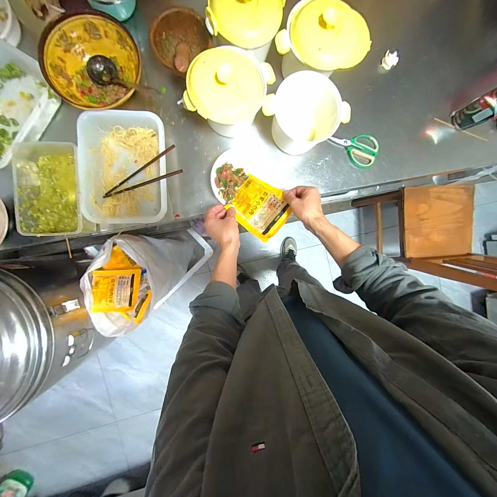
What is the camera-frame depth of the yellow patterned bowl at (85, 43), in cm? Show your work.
Edge pixels: (38, 60), (140, 60)
Real size across the view: about 26.2 cm
Apparent size = 140 - 38 = 102 px
Focal length: about 210 px
Depth = focal length * real size / apparent size = 210 * 26.2 / 102 = 53.9 cm
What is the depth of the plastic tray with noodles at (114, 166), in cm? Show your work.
Edge pixels: (121, 110), (122, 225)
Real size across the view: about 30.7 cm
Apparent size = sqrt((122 - 121)^2 + (225 - 110)^2) = 115 px
Depth = focal length * real size / apparent size = 210 * 30.7 / 115 = 56.1 cm
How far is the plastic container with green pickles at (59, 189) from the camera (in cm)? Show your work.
Edge pixels: (53, 142), (53, 236)
Real size across the view: about 24.5 cm
Apparent size = 236 - 142 = 94 px
Depth = focal length * real size / apparent size = 210 * 24.5 / 94 = 54.7 cm
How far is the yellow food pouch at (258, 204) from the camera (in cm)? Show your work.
Edge pixels: (237, 190), (283, 225)
Real size across the view: about 15.5 cm
Apparent size = sqrt((283 - 237)^2 + (225 - 190)^2) = 58 px
Depth = focal length * real size / apparent size = 210 * 15.5 / 58 = 56.1 cm
